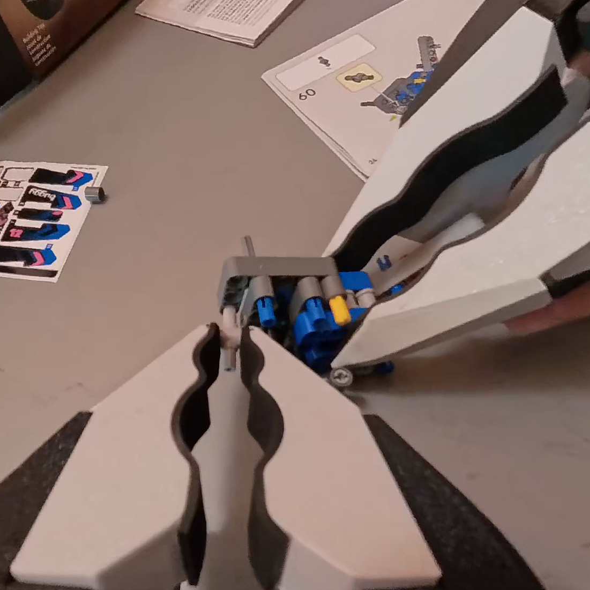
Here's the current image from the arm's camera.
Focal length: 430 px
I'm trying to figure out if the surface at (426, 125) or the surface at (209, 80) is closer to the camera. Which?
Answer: the surface at (426, 125)
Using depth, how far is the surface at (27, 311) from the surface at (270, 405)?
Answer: 15.7 cm
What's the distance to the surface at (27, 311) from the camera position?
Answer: 19.3 cm
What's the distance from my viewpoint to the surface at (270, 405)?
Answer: 9.6 cm
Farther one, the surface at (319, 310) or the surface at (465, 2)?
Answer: the surface at (465, 2)
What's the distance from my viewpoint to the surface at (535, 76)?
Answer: 13.8 cm
